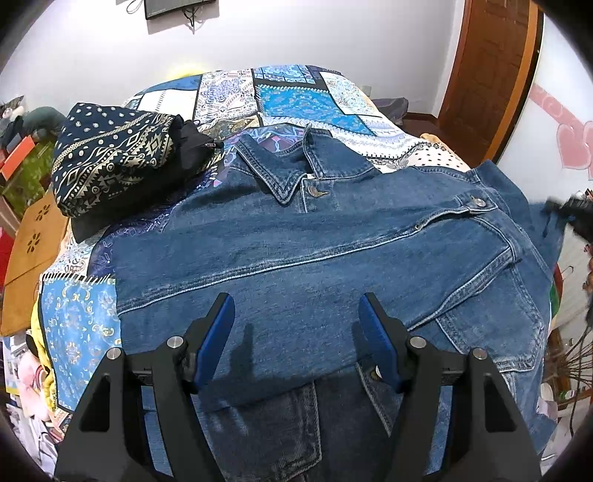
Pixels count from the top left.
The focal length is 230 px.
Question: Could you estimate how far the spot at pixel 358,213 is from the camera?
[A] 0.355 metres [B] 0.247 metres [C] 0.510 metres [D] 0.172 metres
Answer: B

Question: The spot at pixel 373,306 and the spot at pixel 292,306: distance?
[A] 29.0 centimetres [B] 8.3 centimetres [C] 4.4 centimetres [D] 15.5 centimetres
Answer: B

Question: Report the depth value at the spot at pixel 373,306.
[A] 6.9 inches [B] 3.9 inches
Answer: B

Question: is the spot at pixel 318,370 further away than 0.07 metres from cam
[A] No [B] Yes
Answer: B

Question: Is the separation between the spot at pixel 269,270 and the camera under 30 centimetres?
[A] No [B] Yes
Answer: B

